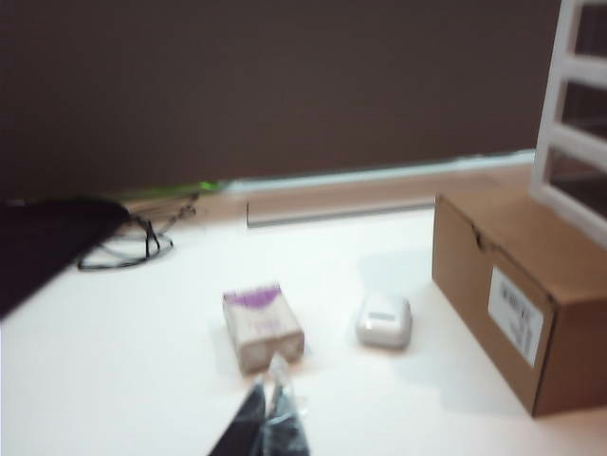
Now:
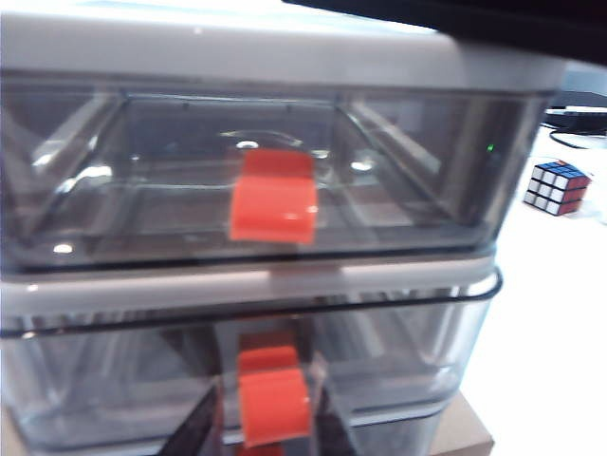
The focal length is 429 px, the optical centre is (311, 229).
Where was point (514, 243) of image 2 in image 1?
out of view
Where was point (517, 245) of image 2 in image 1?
out of view
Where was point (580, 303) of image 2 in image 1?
out of view
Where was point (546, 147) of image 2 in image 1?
out of view
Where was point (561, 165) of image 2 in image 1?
out of view
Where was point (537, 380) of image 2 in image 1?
out of view
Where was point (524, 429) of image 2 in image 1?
out of view
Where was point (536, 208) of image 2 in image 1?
out of view
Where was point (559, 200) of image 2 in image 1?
out of view
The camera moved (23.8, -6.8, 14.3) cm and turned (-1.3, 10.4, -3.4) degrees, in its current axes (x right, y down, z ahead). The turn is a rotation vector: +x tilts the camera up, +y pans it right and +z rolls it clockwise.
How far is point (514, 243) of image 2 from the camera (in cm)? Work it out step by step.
Match in image 1: out of view, so can't triangulate
Estimated depth ≈ 56.3 cm
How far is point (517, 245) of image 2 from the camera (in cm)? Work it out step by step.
Match in image 1: out of view, so can't triangulate
Estimated depth ≈ 55.8 cm
